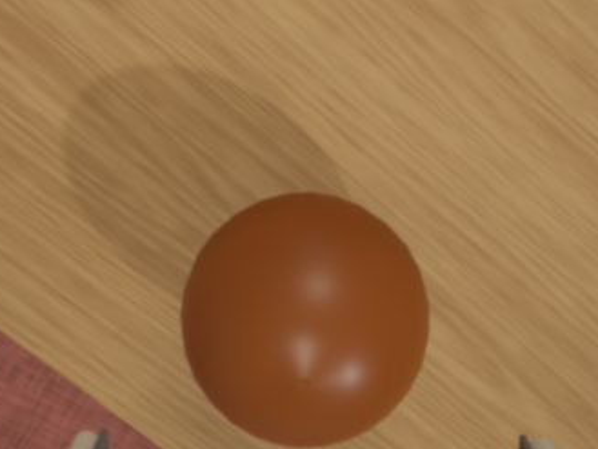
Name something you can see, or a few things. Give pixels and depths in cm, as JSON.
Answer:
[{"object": "ball", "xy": [306, 320], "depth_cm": 18.6}]

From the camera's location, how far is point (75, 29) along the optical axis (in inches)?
8.86

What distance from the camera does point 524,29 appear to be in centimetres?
22.3

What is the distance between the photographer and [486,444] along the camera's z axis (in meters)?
0.272

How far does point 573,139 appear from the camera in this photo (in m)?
0.234

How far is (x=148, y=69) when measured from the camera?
0.229 metres

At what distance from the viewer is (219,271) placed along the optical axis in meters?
0.197

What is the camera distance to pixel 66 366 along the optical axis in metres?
0.265

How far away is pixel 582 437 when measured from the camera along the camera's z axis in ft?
0.887
